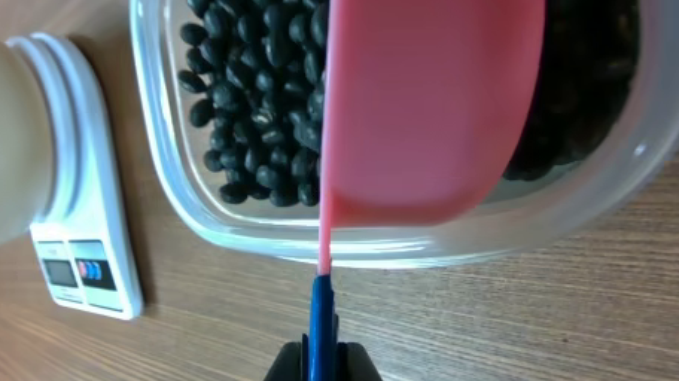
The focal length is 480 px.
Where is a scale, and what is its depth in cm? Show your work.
Position in the image: (81, 235)
Endpoints: (41, 33), (95, 313)
Apparent span = √((95 − 41)² + (313 − 33)²) = 285 px
True span ≈ 21.4 cm
Distance from the camera = focal length × true span ÷ apparent span = 480 × 21.4 ÷ 285 = 36.0 cm
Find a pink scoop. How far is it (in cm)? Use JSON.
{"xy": [438, 2], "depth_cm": 8.2}
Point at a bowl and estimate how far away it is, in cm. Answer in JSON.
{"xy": [530, 213], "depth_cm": 9.4}
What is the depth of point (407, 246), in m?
0.113
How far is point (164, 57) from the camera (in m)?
0.174
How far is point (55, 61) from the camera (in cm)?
33.5
